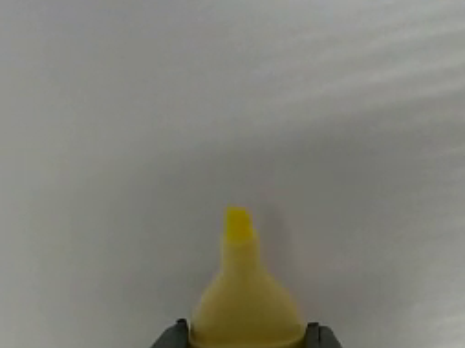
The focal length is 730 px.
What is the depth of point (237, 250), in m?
0.14
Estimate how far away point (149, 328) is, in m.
0.18
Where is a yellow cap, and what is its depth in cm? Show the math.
Location: (244, 308)
Opposite edges: (247, 347), (253, 229)
Apparent span = √((253 − 247)² + (347 − 229)²) = 118 px
Physical span ≈ 2.3 cm
Distance = focal length × physical span / apparent span = 730 × 2.3 / 118 = 14.2 cm
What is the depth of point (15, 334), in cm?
18.9
